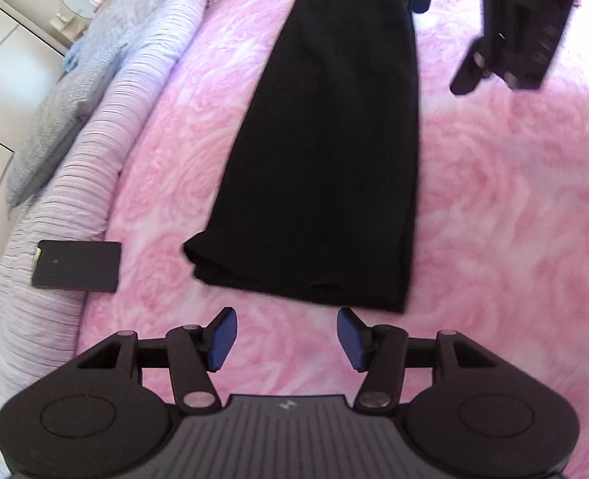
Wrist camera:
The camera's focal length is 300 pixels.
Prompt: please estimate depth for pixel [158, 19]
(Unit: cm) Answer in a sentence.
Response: It's about 55.6 cm away.

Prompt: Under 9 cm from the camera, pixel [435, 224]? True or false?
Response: False.

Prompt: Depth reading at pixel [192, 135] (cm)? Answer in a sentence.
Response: That's 38.9 cm.

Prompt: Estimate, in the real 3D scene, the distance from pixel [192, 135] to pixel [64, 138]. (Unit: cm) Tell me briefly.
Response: Estimated: 32.0 cm.

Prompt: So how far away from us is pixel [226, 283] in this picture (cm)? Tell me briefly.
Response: About 25.0 cm.

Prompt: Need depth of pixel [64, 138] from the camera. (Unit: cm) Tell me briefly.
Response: Around 43.5 cm.

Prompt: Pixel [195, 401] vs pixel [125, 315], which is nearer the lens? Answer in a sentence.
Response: Pixel [195, 401] is closer to the camera.

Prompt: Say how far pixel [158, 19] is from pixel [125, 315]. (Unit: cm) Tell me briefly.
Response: Best guess: 72.4 cm.

